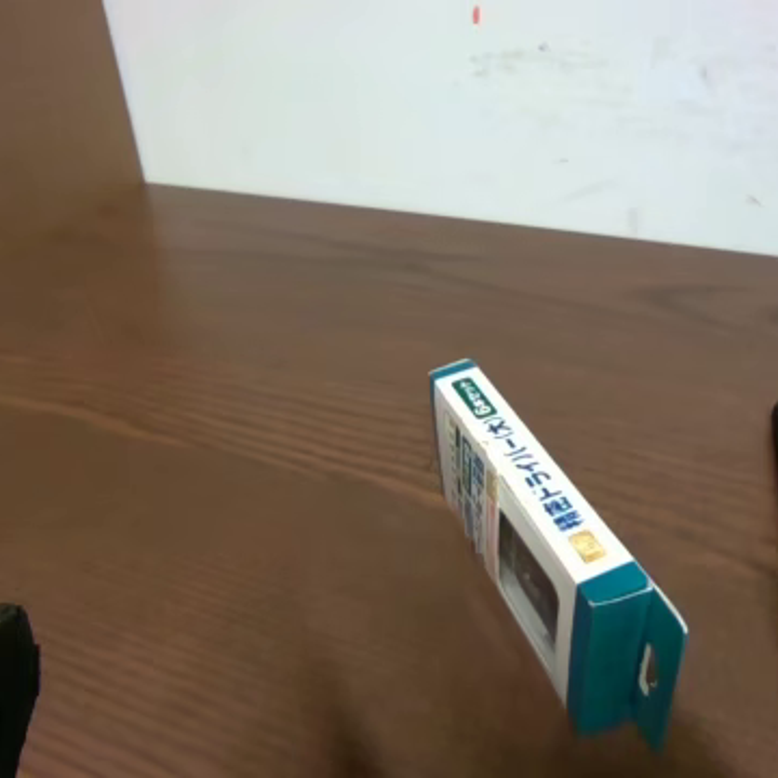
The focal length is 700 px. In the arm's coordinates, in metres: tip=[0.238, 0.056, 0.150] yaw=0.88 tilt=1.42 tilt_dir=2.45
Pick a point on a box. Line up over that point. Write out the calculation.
Box: at (599, 623)
Going straight down, the gripper lands: below the picture
Offset right in the picture ≈ 0.050 m
Offset up in the picture ≈ 0.073 m
Picture right, in the arm's axes = (cos(yaw), sin(yaw)) = (cos(0.88), sin(0.88)) = (0.637, 0.771)
Picture up, in the arm's axes = (-sin(yaw), cos(yaw)) = (-0.771, 0.637)
Move = offset right · picture right + offset up · picture up = 0.050 · (0.637, 0.771) + 0.073 · (-0.771, 0.637) = (-0.024, 0.085) m
Goal = tip + move = (0.238, 0.056) + (-0.024, 0.085) = (0.214, 0.141) m
Distance to move = √((-0.024)² + 0.085²) = 0.088 m
Lined up before moving (within 0.02 m)? 0.088 ≥ 0.02, so no
